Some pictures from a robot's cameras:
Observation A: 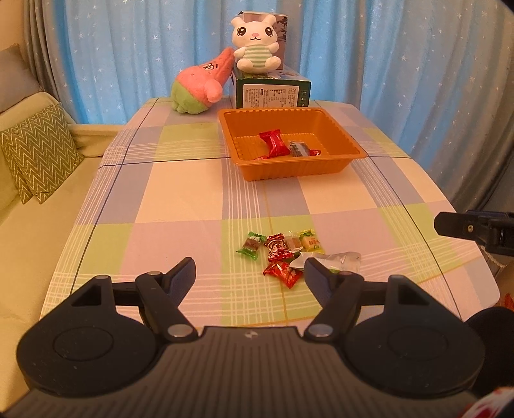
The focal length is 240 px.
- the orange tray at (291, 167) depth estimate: 43.8 centimetres
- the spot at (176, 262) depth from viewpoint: 31.8 centimetres
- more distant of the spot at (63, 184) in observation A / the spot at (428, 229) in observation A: The spot at (63, 184) in observation A
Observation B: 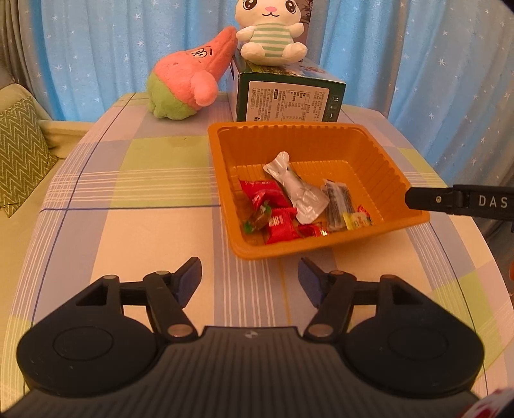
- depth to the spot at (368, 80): 64.6 centimetres
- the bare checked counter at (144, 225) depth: 28.6 centimetres
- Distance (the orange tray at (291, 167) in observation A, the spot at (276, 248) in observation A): 17.9 centimetres
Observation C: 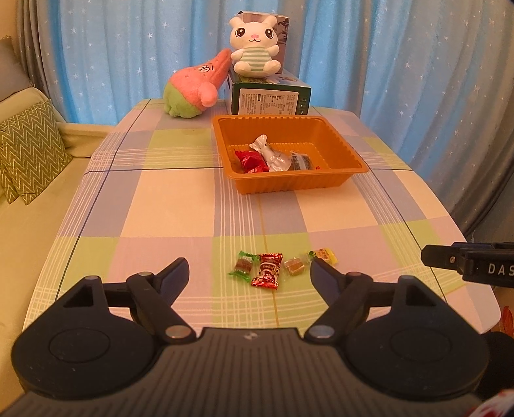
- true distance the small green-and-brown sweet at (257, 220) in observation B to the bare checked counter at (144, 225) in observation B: 14.4 centimetres
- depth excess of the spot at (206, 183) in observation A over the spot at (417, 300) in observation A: 37.6 centimetres
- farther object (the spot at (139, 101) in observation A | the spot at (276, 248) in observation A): The spot at (139, 101) in observation A
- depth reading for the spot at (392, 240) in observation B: 30.9 centimetres
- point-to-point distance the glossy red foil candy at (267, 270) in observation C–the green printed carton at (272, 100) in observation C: 44.4 centimetres
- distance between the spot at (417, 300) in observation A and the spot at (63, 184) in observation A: 128.2 centimetres
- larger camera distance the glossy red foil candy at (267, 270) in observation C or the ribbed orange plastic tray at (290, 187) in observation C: The ribbed orange plastic tray
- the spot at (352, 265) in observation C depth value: 34.6 centimetres
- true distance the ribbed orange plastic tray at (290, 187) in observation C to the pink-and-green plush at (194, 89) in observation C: 37.7 centimetres
